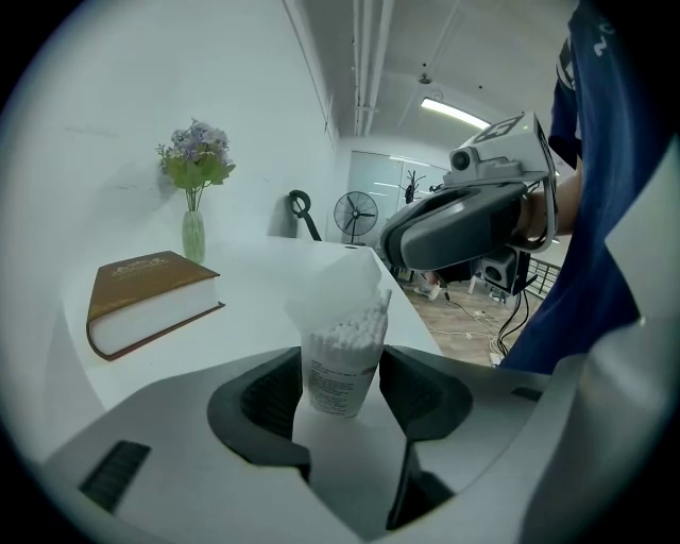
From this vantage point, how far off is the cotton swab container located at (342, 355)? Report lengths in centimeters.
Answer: The depth is 6.6 cm.
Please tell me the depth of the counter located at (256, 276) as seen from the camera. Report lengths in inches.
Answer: It's 12.0 in away.
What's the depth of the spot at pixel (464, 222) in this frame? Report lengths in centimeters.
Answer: The depth is 6.5 cm.
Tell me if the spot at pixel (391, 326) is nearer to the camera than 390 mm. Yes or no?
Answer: yes
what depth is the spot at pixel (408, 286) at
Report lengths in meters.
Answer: 2.783 m or so.
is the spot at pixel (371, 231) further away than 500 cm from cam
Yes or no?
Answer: no
